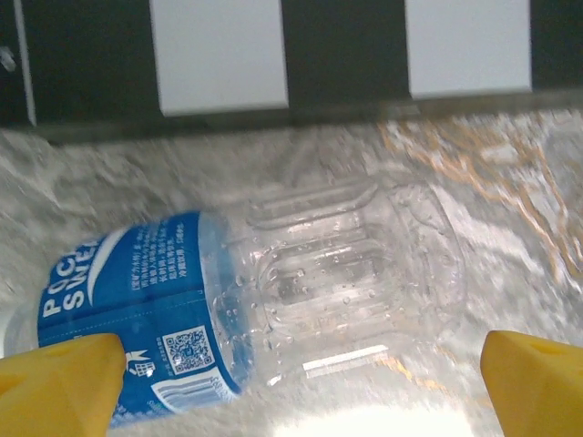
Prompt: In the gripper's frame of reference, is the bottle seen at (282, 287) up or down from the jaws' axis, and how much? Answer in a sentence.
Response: For the arm to point straight at the bottle seen at (282, 287), its up/down shift in the gripper frame is 0.024 m down.

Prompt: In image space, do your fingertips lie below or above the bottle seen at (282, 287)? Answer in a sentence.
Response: In the camera image, the fingertips are below the bottle seen at (282, 287).

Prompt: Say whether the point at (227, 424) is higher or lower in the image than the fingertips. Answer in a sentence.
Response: In the image, the point at (227, 424) appears lower than the fingertips.

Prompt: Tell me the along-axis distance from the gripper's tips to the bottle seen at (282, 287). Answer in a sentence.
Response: The gripper's remaining advance to be level with the bottle seen at (282, 287) is 0.061 m.

